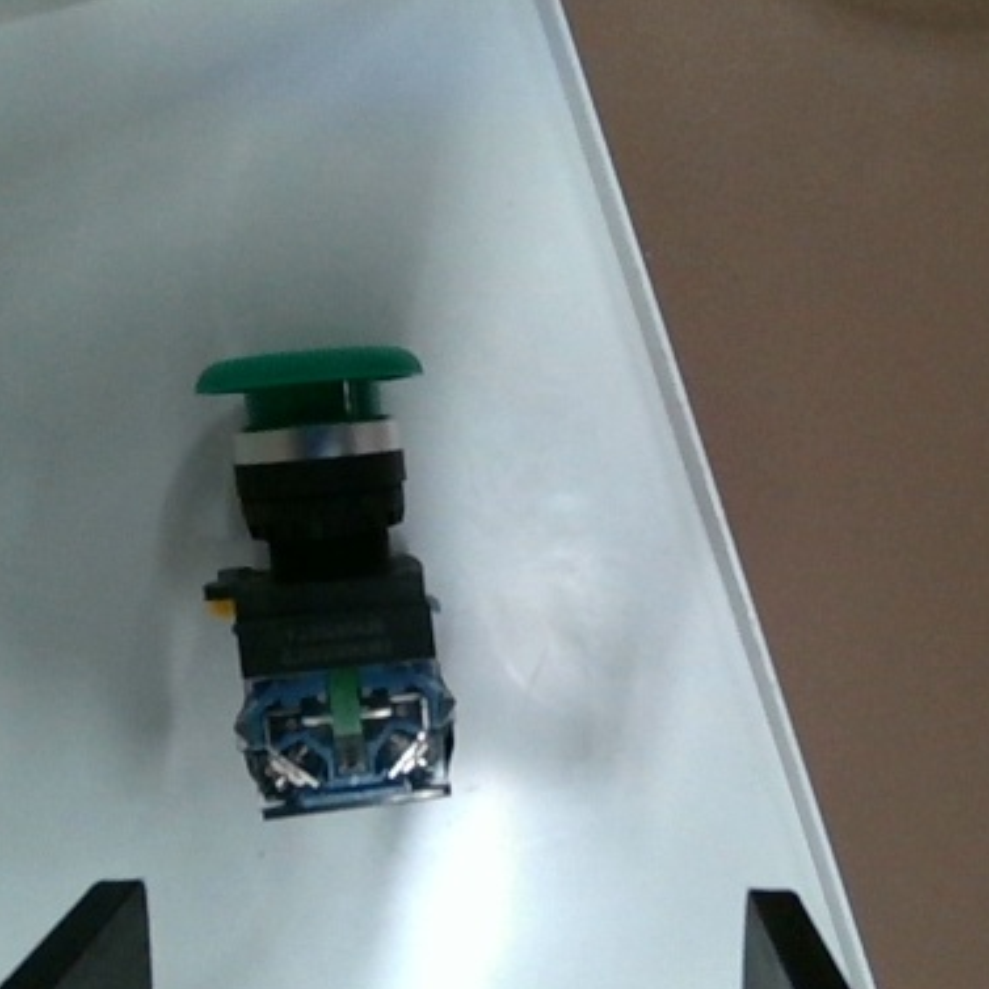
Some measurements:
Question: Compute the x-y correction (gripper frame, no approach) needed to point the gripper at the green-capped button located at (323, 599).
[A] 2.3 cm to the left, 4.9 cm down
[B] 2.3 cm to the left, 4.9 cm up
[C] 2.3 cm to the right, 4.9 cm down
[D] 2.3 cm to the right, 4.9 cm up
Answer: B

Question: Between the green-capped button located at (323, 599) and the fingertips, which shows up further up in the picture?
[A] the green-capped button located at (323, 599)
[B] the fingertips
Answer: A

